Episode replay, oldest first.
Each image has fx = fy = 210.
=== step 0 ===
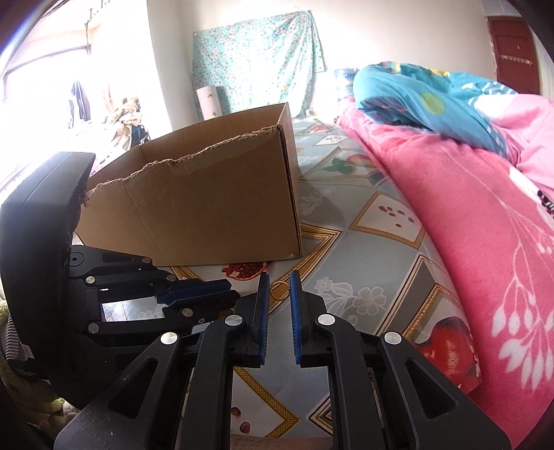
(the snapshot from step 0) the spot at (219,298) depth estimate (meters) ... 0.141
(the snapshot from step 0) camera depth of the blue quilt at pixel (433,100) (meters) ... 0.280
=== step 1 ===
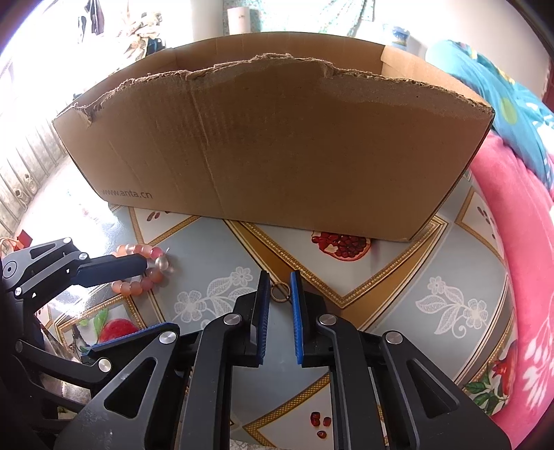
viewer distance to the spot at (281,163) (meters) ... 0.098
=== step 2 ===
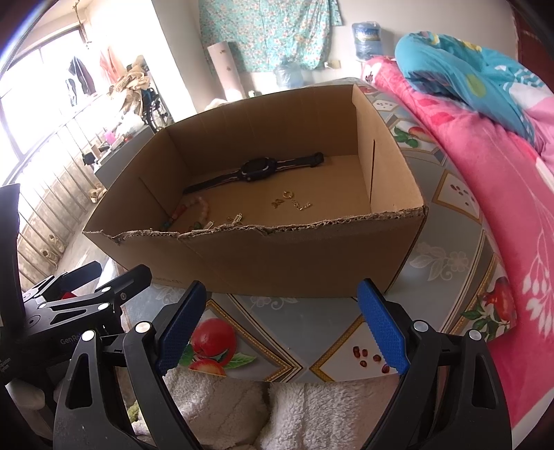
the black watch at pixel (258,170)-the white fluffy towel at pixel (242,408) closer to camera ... white fluffy towel
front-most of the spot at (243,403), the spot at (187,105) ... spot at (243,403)
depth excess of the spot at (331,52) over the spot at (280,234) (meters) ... 1.369
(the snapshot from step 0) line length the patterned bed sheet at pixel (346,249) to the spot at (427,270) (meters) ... 0.069
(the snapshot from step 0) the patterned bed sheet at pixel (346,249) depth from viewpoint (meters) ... 0.171
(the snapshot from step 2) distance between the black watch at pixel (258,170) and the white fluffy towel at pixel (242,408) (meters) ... 0.292
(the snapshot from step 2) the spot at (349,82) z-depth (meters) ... 0.525
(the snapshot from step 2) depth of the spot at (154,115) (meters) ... 1.672
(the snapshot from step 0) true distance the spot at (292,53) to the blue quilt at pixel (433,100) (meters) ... 1.909
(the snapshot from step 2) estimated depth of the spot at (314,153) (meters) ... 0.303
